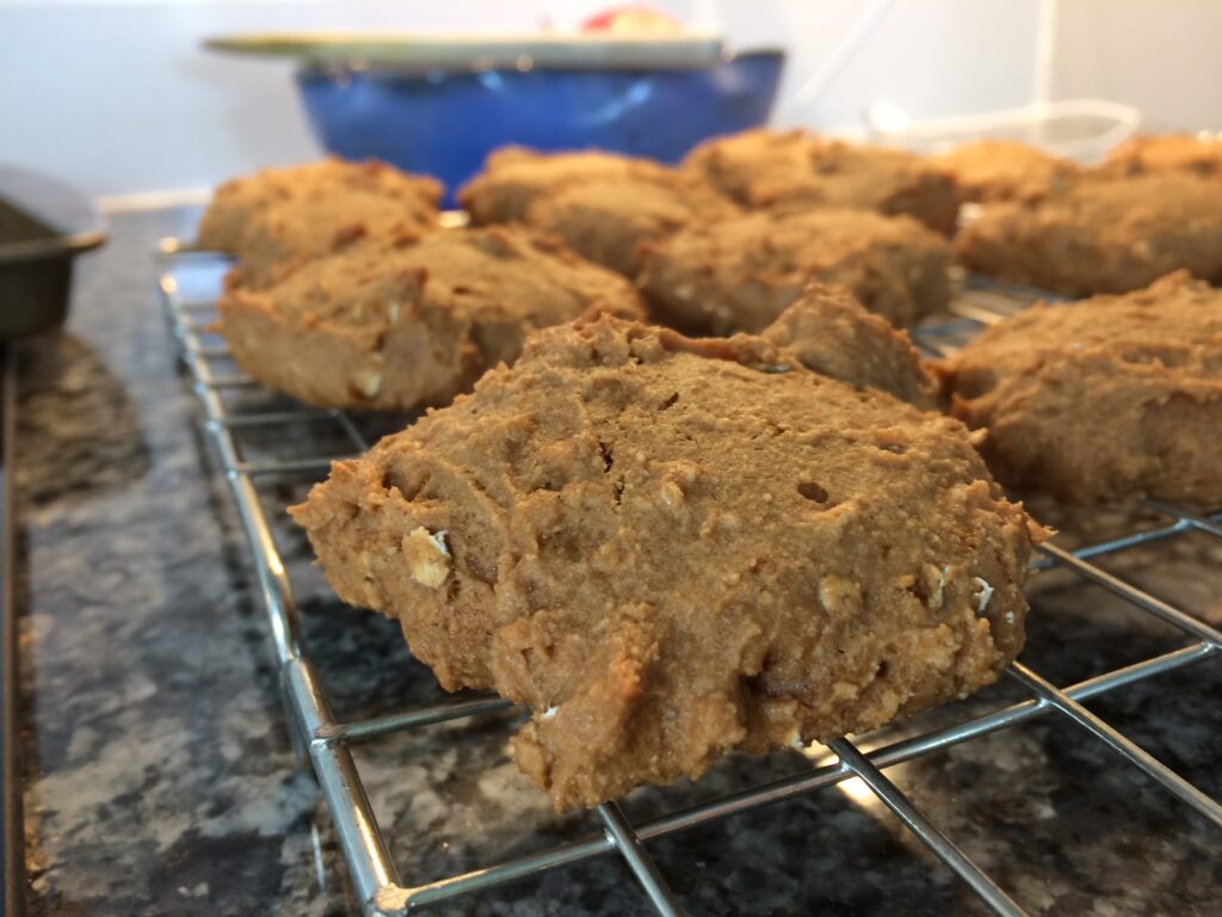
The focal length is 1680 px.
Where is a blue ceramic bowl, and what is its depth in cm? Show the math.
Pixel: (531, 109)
Edges: (312, 119), (773, 98)
Size in pixels = √((773 - 312)² + (119 - 98)²) = 461 px
Real size ≈ 22.0 cm
Depth = focal length · real size / size in pixels = 1680 · 22.0 / 461 = 80.2 cm
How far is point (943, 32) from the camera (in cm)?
84.7
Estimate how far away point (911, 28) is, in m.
0.870
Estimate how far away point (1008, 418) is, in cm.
50.7
